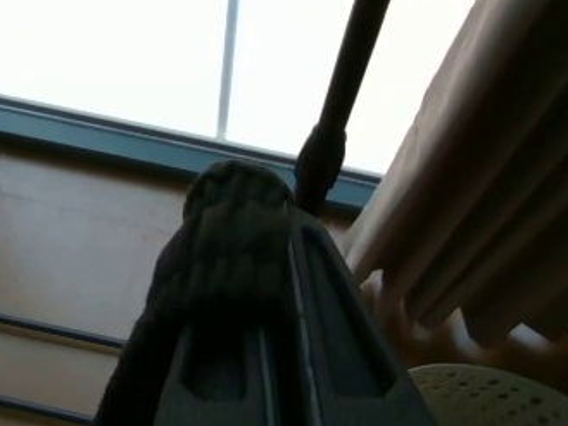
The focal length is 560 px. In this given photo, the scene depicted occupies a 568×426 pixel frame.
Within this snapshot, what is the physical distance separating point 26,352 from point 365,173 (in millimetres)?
896

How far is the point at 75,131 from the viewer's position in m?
1.36

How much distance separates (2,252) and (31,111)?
40.0 centimetres

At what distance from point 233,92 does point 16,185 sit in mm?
577

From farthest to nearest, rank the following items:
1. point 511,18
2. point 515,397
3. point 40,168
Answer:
point 40,168 > point 515,397 > point 511,18

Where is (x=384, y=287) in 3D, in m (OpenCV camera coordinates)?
(0.207, 0.157, 1.193)

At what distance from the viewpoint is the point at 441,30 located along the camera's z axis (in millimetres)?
1198

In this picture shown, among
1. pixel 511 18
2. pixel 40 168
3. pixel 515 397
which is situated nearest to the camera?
pixel 511 18

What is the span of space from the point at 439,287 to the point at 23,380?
84.3 cm

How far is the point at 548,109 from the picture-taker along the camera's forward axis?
774mm

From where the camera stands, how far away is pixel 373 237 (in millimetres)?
1032

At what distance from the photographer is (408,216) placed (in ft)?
3.10

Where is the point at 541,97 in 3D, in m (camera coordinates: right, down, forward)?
(0.317, -0.142, 0.739)

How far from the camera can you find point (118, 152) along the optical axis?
133.9 centimetres

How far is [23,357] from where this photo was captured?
108.1cm

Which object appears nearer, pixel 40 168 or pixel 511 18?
pixel 511 18

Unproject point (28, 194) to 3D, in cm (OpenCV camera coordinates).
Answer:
(-61.2, -4.6, 128.8)

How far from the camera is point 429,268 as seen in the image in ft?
3.57

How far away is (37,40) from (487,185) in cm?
108.7

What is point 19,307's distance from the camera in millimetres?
1137

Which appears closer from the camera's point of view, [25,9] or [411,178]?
[411,178]

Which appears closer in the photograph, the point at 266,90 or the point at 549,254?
the point at 549,254

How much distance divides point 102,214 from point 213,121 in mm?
387
